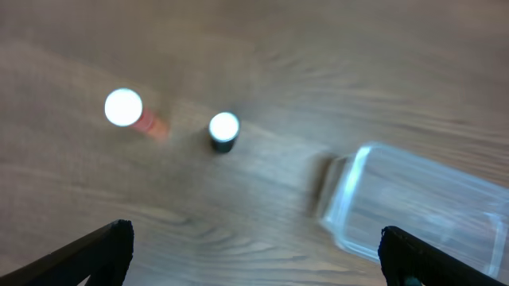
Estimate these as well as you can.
> Say the white cap at (122, 104) is blown leftward. Does it drift toward the edge or the middle of the image?
Options: the middle | the edge
the edge
> Pushed sideways the long way to the frame's border, which border does the container at (390, 187) hit, left or right?
Options: right | left
left
